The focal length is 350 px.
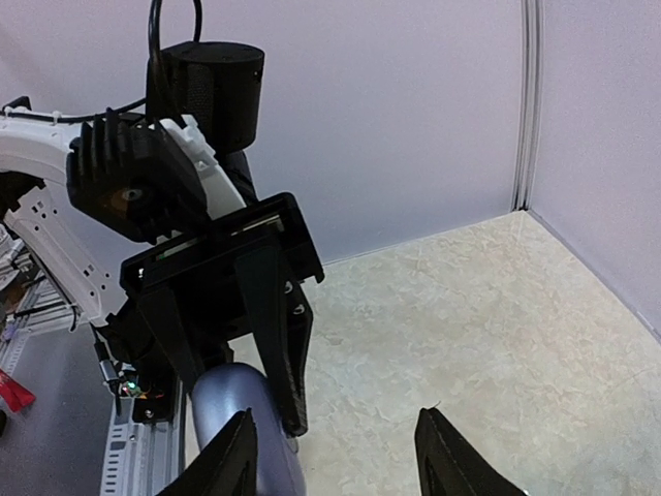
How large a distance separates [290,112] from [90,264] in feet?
1.213

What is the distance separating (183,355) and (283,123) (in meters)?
0.470

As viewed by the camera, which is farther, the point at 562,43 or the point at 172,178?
the point at 562,43

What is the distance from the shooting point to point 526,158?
2.154 ft

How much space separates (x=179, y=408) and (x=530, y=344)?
513 mm

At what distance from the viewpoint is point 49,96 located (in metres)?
0.411

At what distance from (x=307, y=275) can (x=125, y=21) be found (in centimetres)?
49.5

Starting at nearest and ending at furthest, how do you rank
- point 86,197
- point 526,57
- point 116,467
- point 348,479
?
point 86,197, point 348,479, point 116,467, point 526,57

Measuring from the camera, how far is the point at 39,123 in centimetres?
23.6

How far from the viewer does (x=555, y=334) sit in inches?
17.20

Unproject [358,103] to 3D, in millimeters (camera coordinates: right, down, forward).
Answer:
(44, -233, 545)

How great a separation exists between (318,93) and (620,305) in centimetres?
60.6

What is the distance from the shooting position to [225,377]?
112 millimetres

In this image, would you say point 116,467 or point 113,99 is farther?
point 113,99

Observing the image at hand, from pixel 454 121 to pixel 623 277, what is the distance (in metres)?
0.418

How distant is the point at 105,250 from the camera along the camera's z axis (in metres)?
0.593

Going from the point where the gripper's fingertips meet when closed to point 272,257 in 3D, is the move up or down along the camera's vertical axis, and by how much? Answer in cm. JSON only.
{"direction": "up", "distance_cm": 4.8}

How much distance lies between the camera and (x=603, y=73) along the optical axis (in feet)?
1.291

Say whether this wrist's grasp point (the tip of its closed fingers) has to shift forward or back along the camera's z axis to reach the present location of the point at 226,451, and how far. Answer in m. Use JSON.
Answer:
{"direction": "back", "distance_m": 0.024}

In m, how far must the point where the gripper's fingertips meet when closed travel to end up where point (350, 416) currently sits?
0.352

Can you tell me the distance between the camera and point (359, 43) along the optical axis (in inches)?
19.18

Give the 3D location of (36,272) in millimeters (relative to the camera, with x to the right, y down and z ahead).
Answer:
(-919, 80, 828)

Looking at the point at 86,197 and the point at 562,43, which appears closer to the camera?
the point at 86,197

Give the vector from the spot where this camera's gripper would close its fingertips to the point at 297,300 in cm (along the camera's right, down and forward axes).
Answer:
(-1.8, -2.6, 8.2)

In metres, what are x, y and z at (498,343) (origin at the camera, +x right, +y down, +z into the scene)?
(0.236, 0.138, 0.450)

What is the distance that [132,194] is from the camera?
10.1 centimetres

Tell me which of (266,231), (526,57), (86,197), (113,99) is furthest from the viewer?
(526,57)
